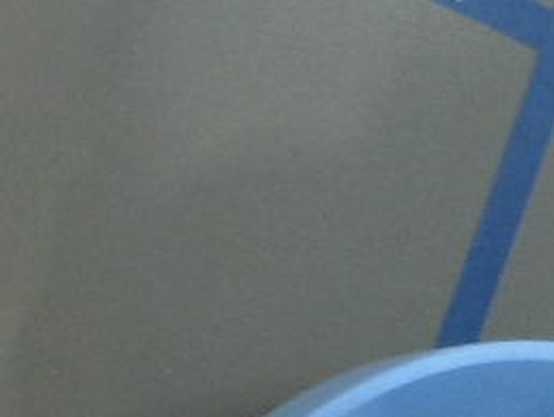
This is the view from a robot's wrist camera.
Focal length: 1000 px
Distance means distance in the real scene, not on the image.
The point at (140,112) is how far from the point at (112,80)? No need to be exact. Tell me briefly.

Estimated: 1 centimetre.

How far off is the point at (325,366) from the point at (338,263)? No need to be exact. Tell me briefly.

Around 2 centimetres.

Please give distance of the point at (144,162) from the point at (314,127). No need to be exact. Tell me briefly.

That's roughly 4 centimetres.

